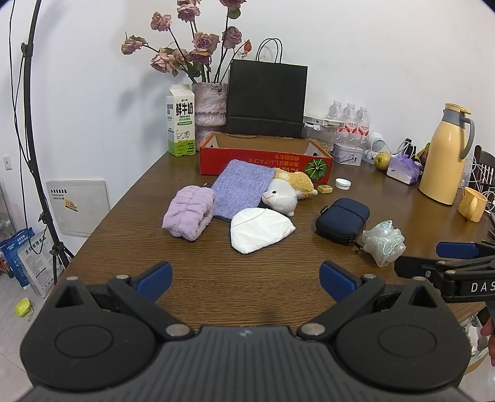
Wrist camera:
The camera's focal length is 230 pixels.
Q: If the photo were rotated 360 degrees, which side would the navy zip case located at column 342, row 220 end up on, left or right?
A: Right.
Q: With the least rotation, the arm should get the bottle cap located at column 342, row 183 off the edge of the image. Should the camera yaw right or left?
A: Left.
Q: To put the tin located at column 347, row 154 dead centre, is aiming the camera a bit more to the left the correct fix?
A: No.
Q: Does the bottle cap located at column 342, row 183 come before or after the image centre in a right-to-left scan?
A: Before.
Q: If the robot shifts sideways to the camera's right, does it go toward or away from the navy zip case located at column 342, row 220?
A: Toward.
